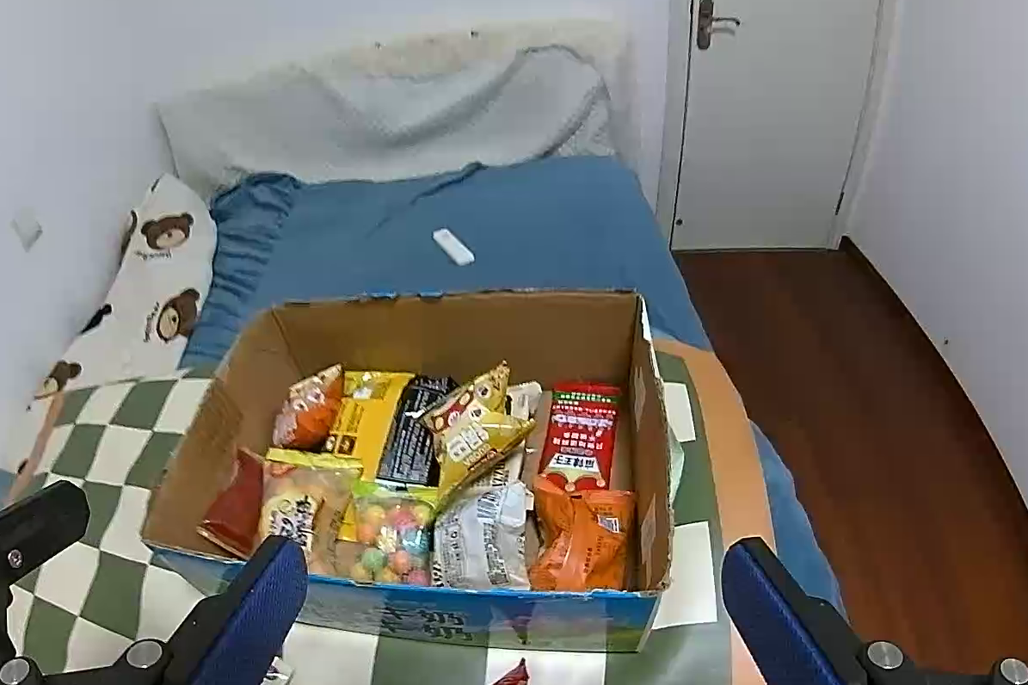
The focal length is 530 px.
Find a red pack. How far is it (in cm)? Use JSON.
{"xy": [581, 438], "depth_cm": 42.3}
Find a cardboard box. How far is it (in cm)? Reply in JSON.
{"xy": [551, 337], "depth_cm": 43.8}
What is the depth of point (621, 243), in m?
1.231
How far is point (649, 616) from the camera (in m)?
0.259
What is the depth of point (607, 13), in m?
1.293
